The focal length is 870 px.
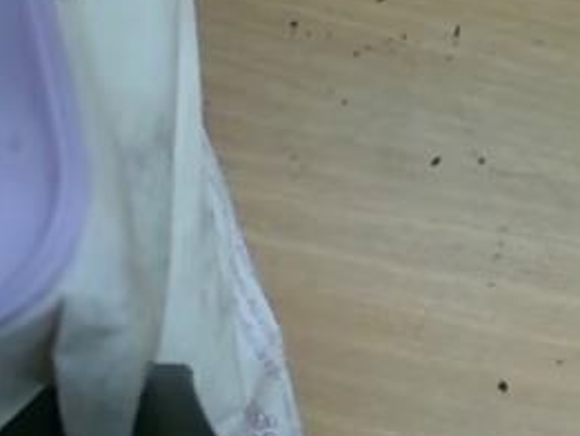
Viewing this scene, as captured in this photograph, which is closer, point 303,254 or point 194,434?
point 194,434

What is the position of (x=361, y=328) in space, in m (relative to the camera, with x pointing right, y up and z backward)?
(0.012, -0.020, -0.156)

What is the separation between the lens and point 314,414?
0.149 m

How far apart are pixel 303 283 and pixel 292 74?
0.044 meters

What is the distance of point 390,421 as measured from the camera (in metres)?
0.149

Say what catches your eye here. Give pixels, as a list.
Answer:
- pack (127, 54)

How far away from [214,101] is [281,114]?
0.53 inches

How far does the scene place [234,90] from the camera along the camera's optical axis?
0.173 meters

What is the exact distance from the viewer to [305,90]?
0.572ft

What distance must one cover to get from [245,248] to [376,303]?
26mm

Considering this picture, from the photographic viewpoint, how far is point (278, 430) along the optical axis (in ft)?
0.487

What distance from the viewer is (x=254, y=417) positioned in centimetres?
15.2

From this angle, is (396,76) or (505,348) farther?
(396,76)

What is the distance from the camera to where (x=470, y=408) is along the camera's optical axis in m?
0.151

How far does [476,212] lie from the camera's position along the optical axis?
0.166 m

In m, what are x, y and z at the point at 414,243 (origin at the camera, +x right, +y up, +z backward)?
(0.023, -0.005, -0.163)

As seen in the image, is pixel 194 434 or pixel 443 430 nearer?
pixel 194 434
